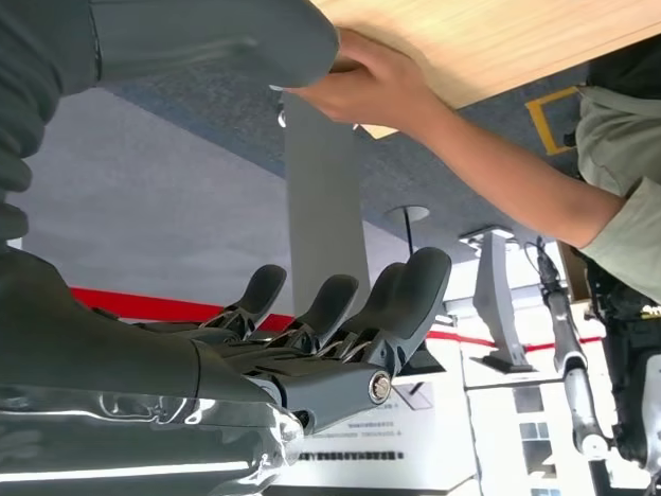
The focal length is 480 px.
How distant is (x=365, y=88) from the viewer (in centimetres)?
42.7

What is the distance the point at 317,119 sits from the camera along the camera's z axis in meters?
1.296

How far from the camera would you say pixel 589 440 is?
6.055ft

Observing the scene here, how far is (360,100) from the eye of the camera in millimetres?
434
